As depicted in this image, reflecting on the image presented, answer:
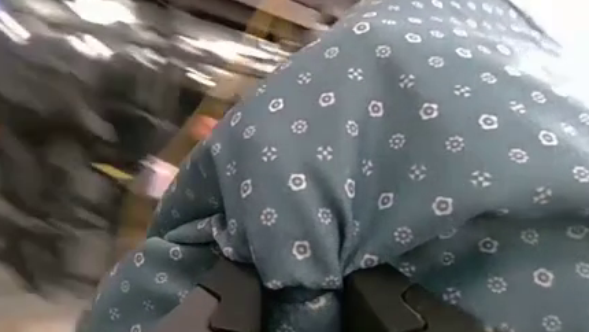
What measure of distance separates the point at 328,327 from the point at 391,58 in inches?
2.18

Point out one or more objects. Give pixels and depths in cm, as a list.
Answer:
- teal cloth (299, 298): 7.8 cm

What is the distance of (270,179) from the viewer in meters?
0.085

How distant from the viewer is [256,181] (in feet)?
0.281

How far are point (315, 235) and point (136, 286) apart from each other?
0.042 meters

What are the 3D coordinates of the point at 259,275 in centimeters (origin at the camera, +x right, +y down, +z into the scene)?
(-0.6, 1.9, 7.9)

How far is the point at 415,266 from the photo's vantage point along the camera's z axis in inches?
3.40

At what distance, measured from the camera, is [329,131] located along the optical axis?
0.299 ft

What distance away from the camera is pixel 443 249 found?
0.087 meters

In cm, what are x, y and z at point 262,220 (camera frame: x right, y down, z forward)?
(-0.6, 1.0, 8.2)

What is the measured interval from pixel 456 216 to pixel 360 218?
17 mm

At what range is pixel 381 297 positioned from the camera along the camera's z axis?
7.1cm

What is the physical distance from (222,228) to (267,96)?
0.029 meters

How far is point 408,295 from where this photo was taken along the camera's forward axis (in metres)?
0.071

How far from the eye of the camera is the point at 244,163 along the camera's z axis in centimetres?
8.8
